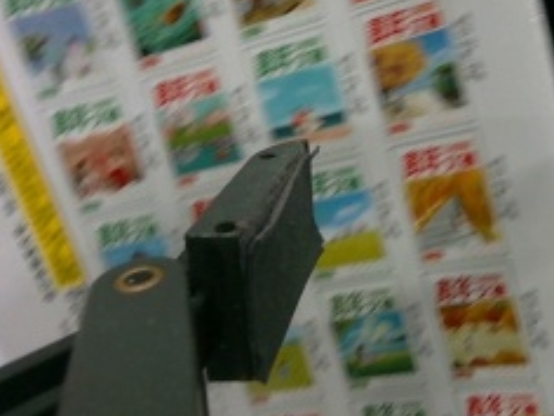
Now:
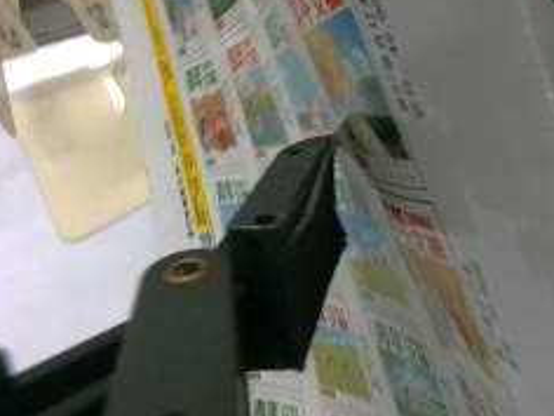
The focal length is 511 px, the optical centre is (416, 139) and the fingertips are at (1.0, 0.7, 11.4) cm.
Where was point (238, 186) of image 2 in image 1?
[139, 223]
